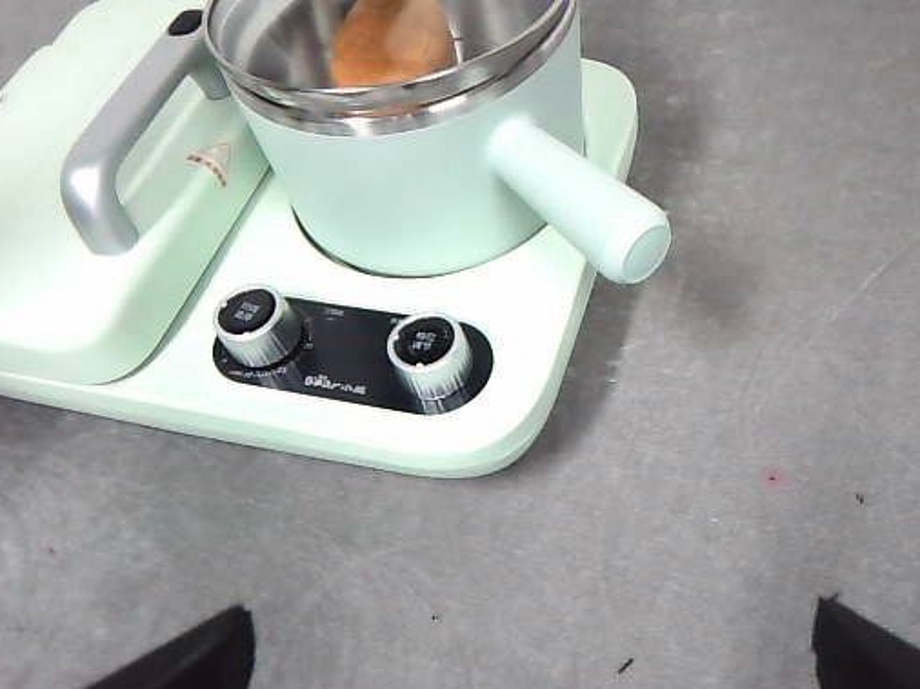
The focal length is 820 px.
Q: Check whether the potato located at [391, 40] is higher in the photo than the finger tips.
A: Yes.
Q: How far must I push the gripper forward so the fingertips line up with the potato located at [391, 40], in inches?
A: 11.2 in.
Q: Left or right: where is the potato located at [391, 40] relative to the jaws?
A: Left.
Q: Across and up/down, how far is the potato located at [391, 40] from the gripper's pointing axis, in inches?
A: 2.4 in to the left, 4.0 in up.
